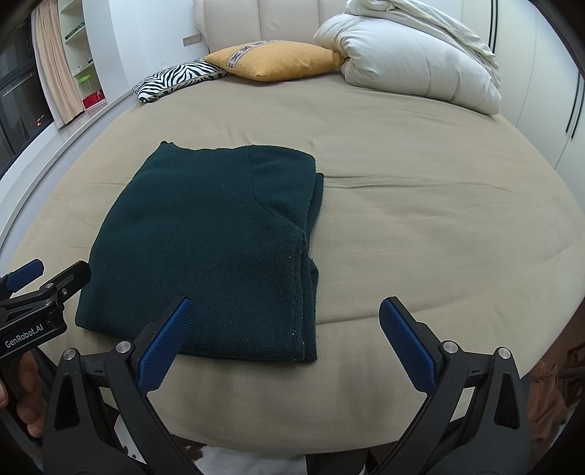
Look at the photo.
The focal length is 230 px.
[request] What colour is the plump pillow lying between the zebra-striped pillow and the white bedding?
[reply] It is mustard yellow.
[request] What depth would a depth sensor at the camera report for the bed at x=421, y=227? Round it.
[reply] 0.22 m
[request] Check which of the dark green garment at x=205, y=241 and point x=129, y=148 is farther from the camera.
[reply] Point x=129, y=148
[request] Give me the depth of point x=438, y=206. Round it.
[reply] 0.24 m
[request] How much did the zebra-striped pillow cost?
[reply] The photo can't show what the pillow cost, so I can't tell.
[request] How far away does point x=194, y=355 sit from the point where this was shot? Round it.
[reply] 0.15 m
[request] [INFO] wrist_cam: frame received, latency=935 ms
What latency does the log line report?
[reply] 935 ms
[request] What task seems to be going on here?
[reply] Folding a garment on a bed
